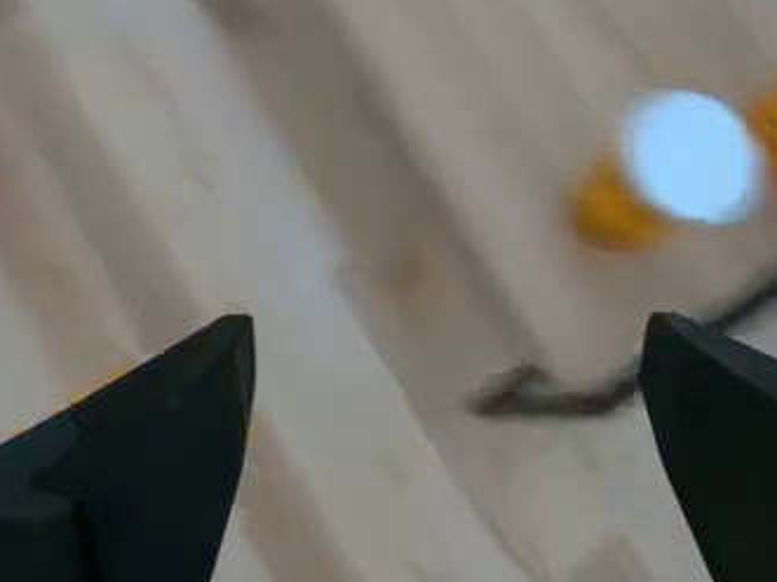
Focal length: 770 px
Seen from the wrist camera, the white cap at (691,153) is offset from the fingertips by 9.2 cm right.
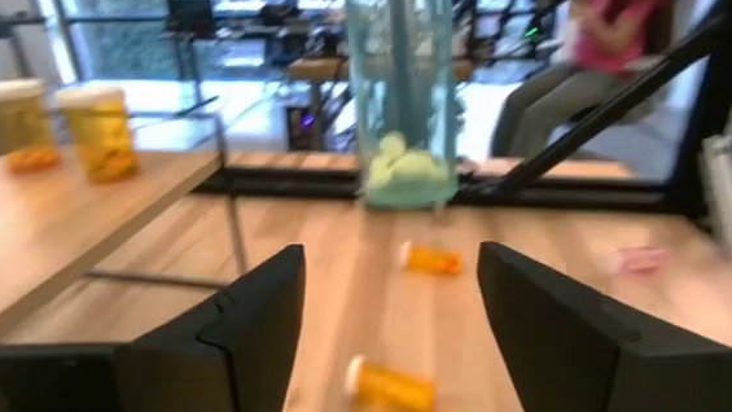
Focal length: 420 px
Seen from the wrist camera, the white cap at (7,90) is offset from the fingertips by 26.9 cm left.
